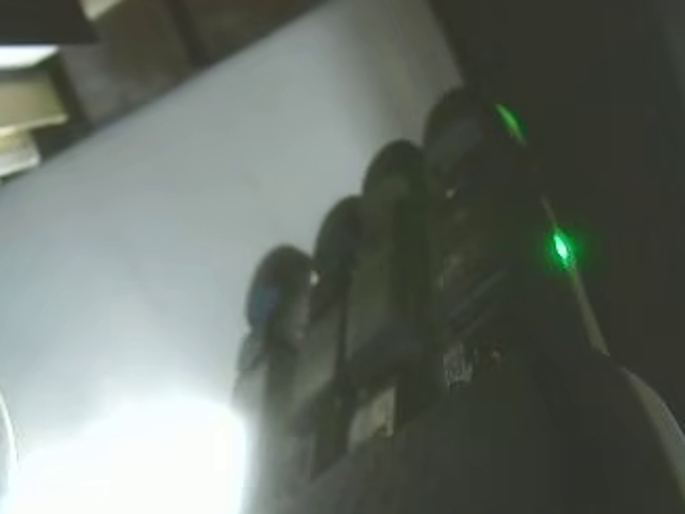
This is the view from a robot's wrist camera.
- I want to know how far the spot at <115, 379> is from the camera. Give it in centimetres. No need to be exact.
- 46 centimetres.
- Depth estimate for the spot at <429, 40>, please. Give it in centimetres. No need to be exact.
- 42 centimetres.
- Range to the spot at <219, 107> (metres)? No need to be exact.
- 0.40 metres.
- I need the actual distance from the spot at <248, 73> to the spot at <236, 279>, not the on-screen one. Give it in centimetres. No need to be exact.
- 12 centimetres.
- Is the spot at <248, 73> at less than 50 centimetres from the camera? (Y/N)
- Y.
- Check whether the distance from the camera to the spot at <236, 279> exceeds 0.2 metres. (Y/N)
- Y.
